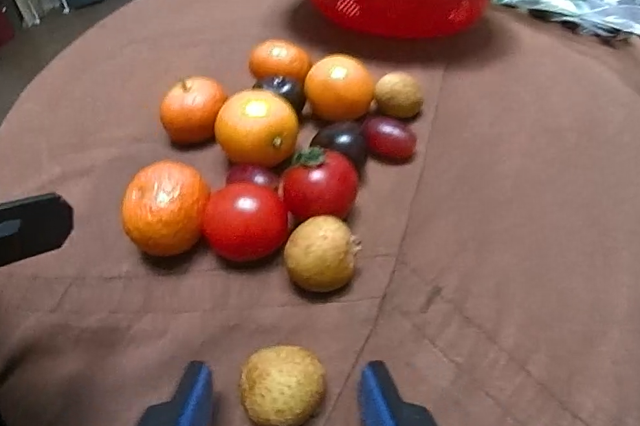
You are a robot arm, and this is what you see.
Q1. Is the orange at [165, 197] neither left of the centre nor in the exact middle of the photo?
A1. no

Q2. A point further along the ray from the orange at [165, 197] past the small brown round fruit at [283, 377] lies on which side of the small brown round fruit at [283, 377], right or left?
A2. right

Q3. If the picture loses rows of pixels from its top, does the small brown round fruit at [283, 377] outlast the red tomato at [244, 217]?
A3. yes

